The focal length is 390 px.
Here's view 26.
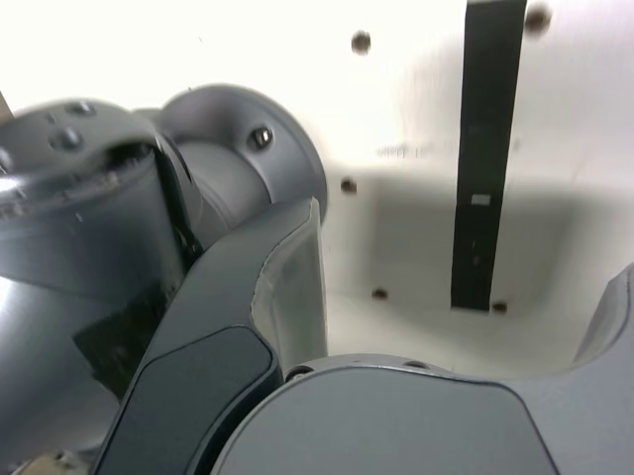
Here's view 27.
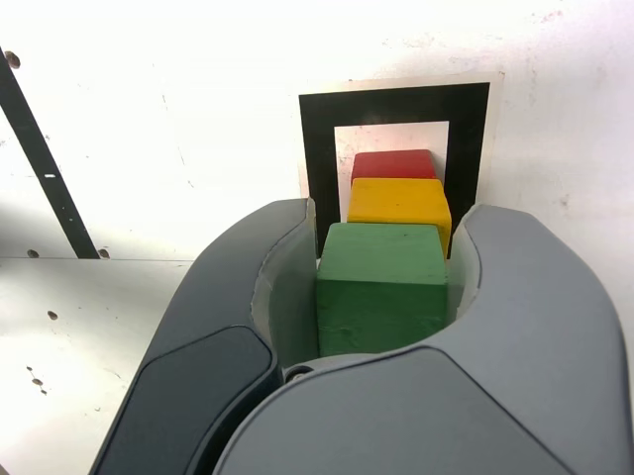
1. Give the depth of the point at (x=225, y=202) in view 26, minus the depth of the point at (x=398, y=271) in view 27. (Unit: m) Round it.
0.05
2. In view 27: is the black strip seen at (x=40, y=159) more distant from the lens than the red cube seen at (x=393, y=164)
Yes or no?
Yes
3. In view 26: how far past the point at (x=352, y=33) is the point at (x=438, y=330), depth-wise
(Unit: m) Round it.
0.07
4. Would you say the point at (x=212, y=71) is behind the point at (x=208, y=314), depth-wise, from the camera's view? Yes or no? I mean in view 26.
Yes
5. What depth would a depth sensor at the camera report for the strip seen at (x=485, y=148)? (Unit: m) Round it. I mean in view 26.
0.17
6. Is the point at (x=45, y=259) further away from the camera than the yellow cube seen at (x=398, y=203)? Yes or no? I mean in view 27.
Yes
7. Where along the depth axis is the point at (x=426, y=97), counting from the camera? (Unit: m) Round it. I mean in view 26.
0.16
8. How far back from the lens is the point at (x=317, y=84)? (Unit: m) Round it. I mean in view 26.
0.18
